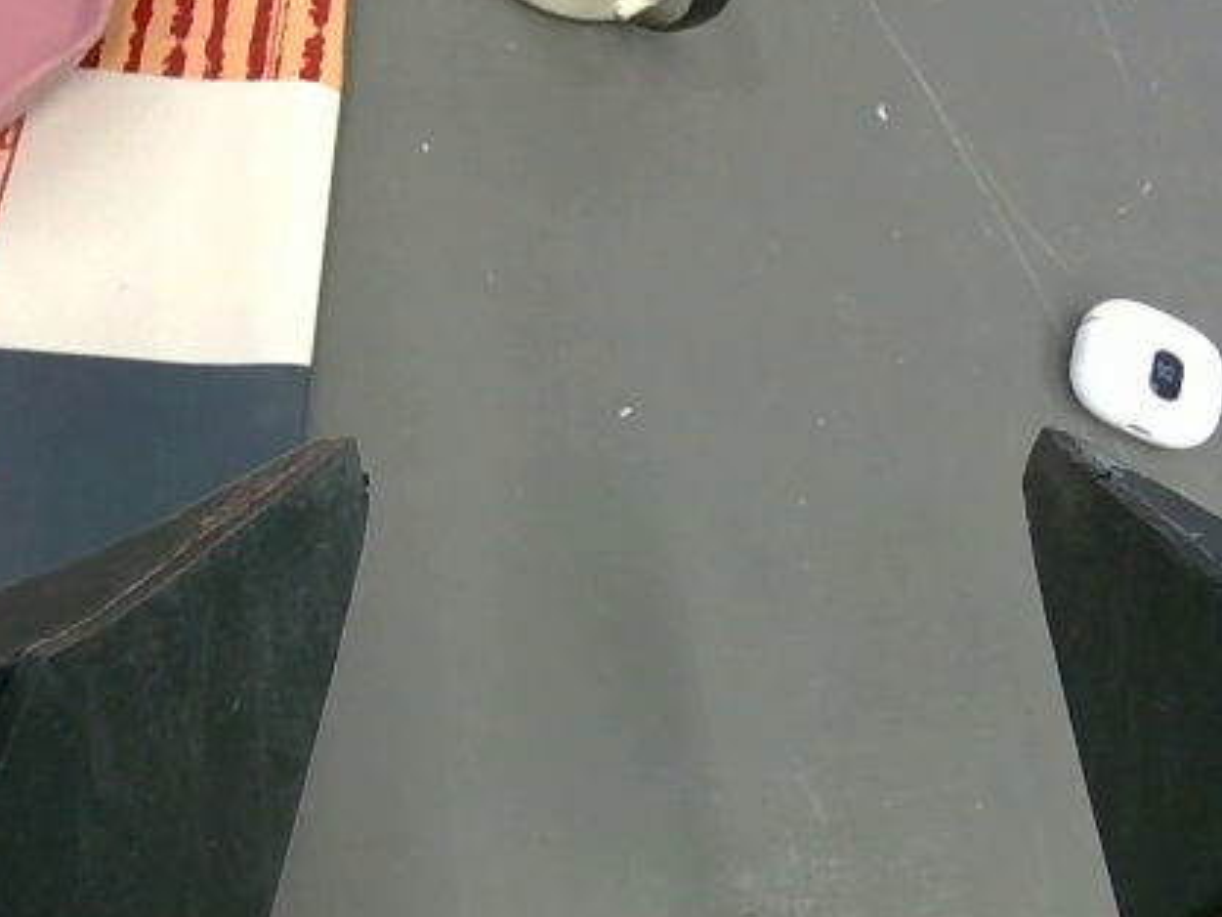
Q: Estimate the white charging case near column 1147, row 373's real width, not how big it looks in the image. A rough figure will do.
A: 5 centimetres
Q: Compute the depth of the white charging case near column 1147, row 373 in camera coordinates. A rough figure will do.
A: 38 centimetres
